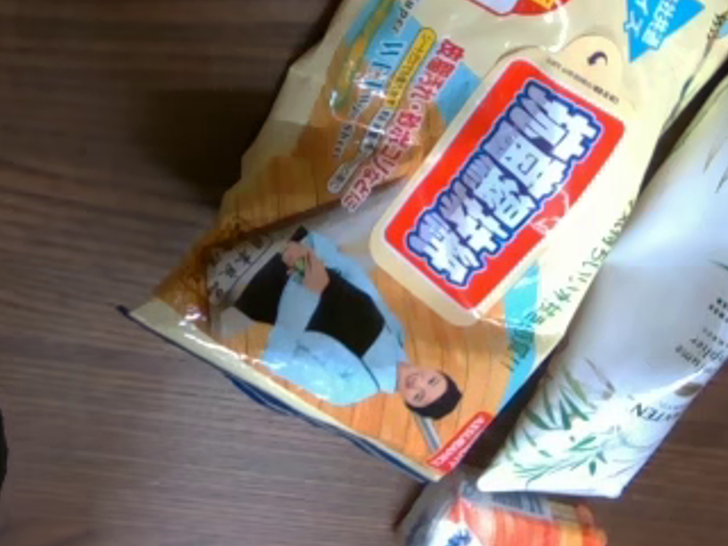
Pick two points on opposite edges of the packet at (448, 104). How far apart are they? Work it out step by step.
Real size ≈ 11.0 cm
Endpoints: (329, 28), (622, 217)
Size in pixels = √((622 − 329)² + (217 − 28)²) = 349 px
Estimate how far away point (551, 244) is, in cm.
23.6
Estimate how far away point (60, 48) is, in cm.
23.9
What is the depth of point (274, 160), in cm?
23.7
